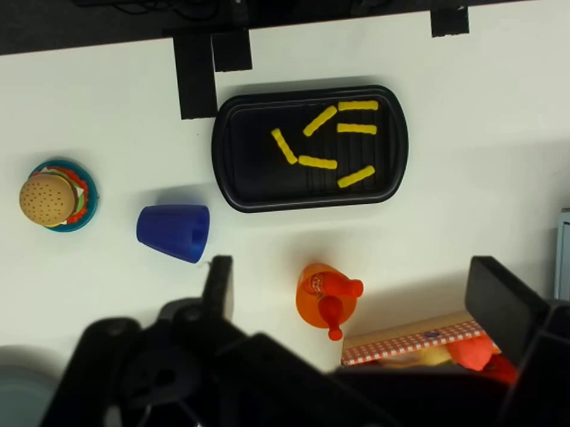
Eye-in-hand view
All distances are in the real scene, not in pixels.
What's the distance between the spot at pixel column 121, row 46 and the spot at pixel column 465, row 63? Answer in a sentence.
My estimate is 45.3 cm.
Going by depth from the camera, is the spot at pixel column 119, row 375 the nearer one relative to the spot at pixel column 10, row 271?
Yes.
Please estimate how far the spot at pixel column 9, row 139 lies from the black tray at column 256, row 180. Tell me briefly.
Roughly 33.5 cm in a straight line.
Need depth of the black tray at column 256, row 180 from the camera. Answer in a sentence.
I'd estimate 59.5 cm.
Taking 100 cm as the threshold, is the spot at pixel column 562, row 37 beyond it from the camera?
No.
